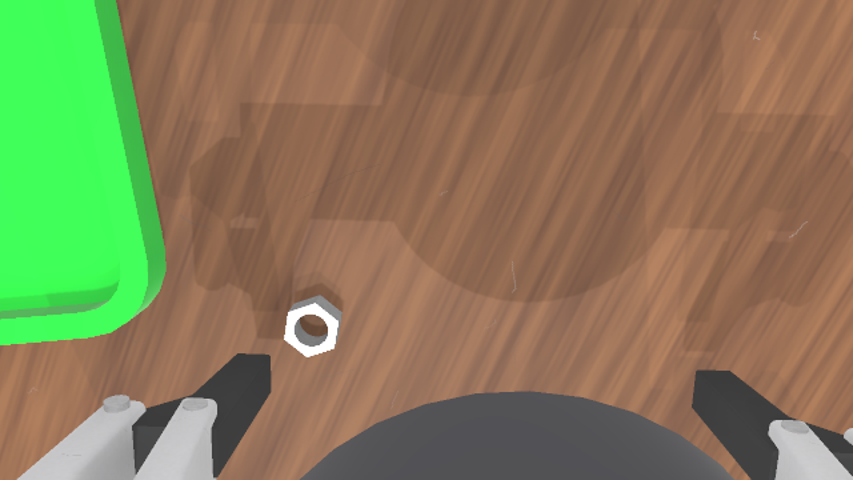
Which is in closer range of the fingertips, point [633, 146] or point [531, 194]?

point [531, 194]

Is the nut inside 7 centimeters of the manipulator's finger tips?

yes

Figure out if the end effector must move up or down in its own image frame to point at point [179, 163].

up

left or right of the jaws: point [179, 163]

left

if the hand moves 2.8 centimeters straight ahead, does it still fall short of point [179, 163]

no

